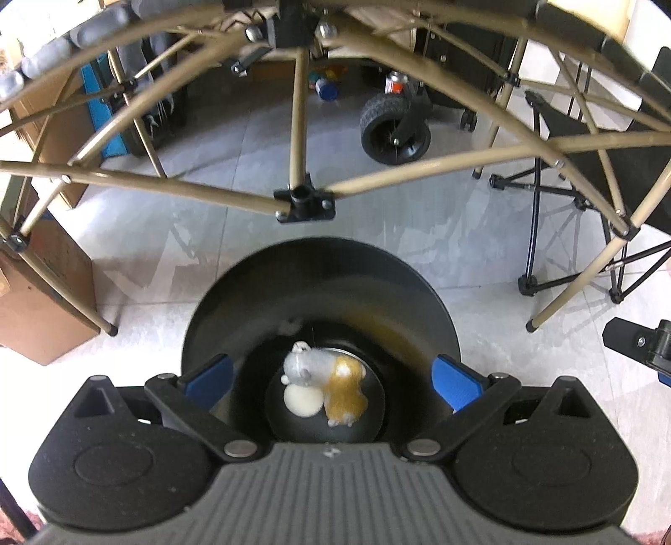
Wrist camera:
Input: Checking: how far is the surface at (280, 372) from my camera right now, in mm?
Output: about 471mm
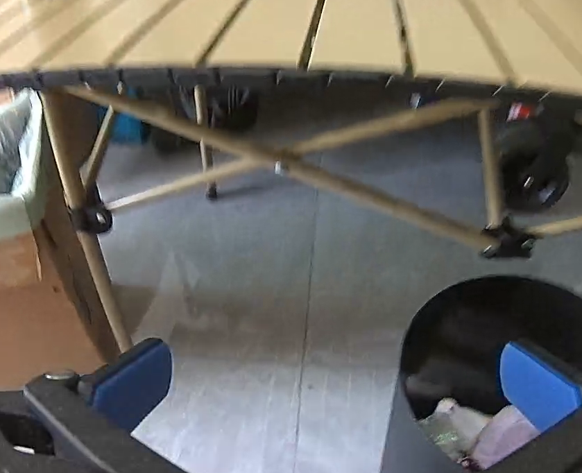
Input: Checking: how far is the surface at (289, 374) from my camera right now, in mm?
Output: about 700mm
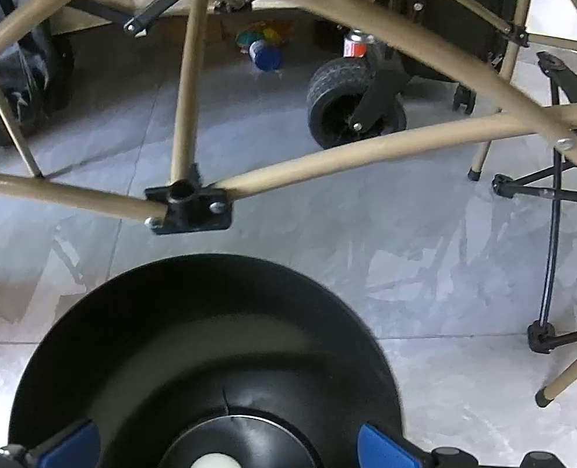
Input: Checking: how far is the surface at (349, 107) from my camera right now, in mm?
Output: about 705mm
